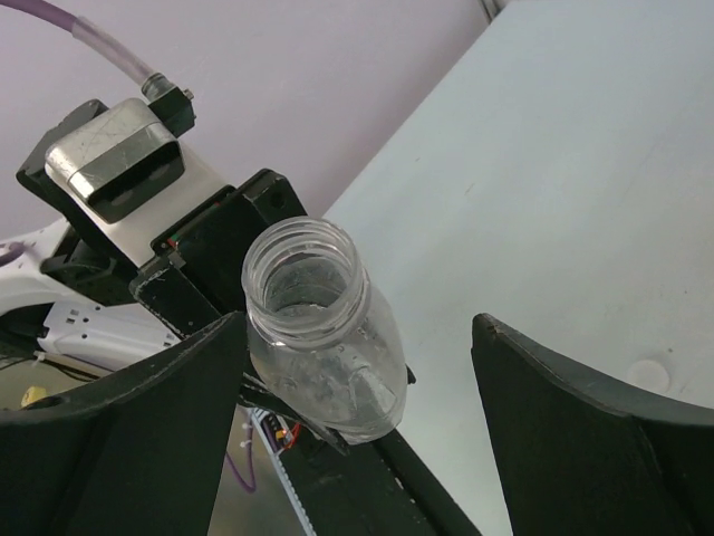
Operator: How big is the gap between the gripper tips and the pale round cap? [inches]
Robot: 14.8 in
